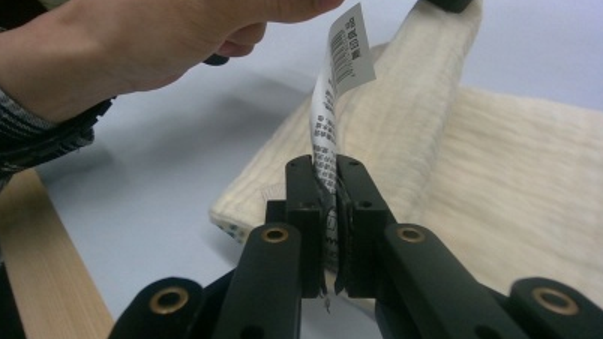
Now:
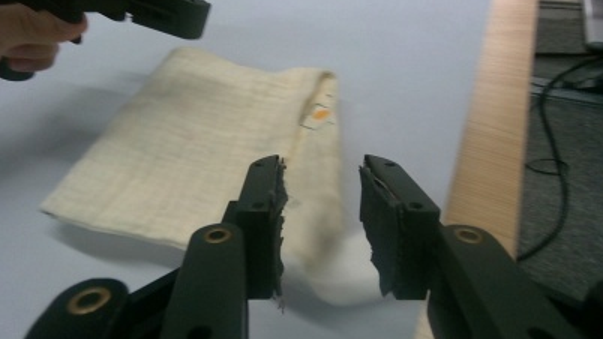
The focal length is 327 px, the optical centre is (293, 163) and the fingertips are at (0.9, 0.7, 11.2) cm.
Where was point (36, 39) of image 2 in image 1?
[282, 17]
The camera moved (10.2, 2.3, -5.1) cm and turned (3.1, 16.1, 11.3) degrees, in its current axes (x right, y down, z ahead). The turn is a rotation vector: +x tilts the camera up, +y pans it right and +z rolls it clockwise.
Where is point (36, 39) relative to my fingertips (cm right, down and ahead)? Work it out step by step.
Same point in image 1: (282, 17)
Lens distortion: small
Corrected for the turn = (282, 17) rotated by (-3.1, -16.1, -11.3) degrees = (160, 44)
Parallax in x = 160 - 36 = 124 px
Pixels from centre = 160 - 293 = -133 px
Depth = (focal length × move right - pixels from centre × move ahead) / parallax = (327 × 10.2 - (-133) × (-5.1)) / 124 = (3335.4 - 678.3) / 124 = 2657.1 / 124 = 21.4 cm
Right of the camera ≈ -17.0 cm
Down from the camera ≈ -8.2 cm
Offset = (right, down, depth) - fingertips = (-17.0, -8.2, 21.4) - (0.9, 0.7, 11.2) = (-17.9, -8.9, 10.2) cm
If I closed now, would that point be between the fingertips? no
